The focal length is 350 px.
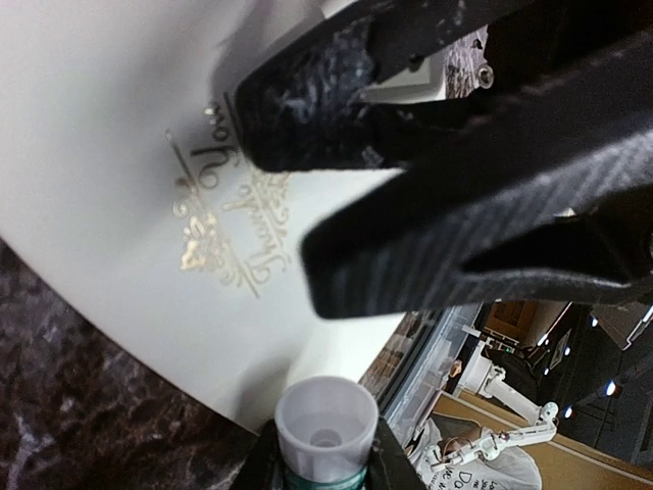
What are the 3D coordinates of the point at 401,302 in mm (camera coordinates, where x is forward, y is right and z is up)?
(38, 9, -6)

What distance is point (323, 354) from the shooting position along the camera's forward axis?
4.01 inches

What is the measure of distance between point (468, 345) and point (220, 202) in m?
0.768

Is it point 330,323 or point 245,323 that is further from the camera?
point 330,323

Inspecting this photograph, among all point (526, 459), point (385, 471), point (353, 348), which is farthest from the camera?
point (526, 459)

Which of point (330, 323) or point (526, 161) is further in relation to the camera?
point (330, 323)

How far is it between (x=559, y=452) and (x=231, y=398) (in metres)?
2.579

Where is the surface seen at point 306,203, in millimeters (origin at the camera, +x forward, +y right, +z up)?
(68, -2, 8)

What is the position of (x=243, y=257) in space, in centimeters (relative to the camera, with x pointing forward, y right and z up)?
(5.9, -1.3, -0.2)

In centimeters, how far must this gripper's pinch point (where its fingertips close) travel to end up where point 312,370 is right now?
1.9

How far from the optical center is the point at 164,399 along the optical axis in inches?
2.18

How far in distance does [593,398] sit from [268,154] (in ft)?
13.052

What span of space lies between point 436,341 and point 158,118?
274mm

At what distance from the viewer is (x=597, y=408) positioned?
2.417 metres

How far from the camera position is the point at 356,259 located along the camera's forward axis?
0.092ft

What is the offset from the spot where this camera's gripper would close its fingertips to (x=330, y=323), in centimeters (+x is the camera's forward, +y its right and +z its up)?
(0.4, 0.1, 3.2)

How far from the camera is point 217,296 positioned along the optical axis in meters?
0.057

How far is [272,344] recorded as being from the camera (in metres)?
0.077

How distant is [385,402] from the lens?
0.218m

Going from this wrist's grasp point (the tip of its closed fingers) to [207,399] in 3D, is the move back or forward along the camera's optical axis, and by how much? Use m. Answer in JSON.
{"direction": "back", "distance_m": 0.028}

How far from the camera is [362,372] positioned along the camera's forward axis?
141 mm

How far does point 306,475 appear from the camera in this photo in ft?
0.226

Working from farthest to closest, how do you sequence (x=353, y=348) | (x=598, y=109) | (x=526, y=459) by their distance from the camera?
(x=526, y=459) → (x=353, y=348) → (x=598, y=109)

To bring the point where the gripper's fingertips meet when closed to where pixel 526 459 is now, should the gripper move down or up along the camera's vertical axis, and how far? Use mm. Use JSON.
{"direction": "down", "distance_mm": 568}

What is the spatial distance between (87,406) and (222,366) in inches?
1.13

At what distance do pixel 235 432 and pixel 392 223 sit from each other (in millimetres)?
76

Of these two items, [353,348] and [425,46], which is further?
[353,348]
